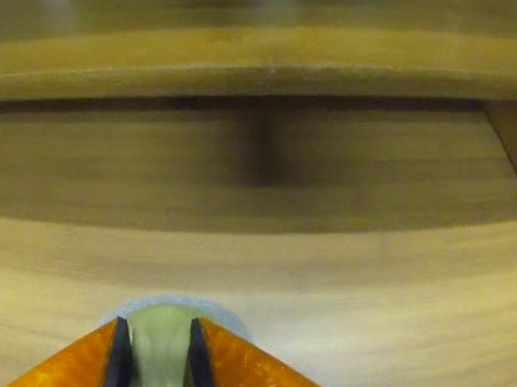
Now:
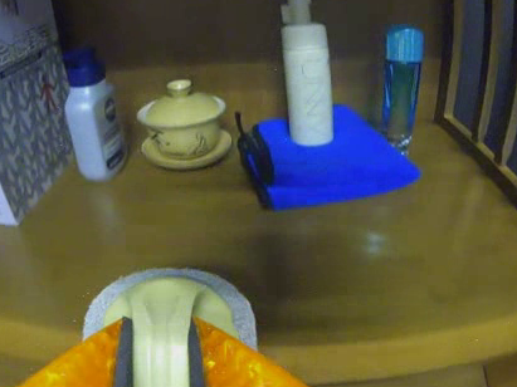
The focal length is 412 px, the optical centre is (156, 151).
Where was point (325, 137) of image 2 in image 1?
out of view
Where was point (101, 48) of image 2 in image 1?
out of view
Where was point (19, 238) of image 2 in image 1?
out of view
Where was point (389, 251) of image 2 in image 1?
out of view
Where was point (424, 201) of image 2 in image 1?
out of view
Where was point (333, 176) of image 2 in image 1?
out of view
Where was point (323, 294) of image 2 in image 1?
out of view
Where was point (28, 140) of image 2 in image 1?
out of view
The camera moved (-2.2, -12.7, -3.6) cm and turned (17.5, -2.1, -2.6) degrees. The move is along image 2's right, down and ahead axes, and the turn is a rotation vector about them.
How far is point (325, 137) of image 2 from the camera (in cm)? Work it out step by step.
In image 1: out of view, so can't triangulate
Estimated depth ≈ 36.4 cm
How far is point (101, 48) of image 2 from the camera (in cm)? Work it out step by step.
In image 1: out of view, so can't triangulate
Estimated depth ≈ 45.7 cm
